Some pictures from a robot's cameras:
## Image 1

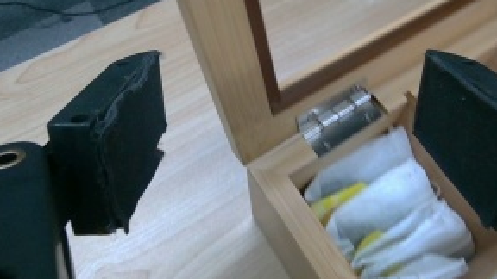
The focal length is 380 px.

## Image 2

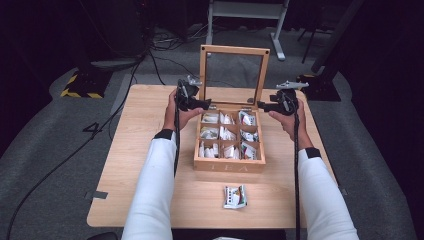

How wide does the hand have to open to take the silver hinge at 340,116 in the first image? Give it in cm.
2 centimeters

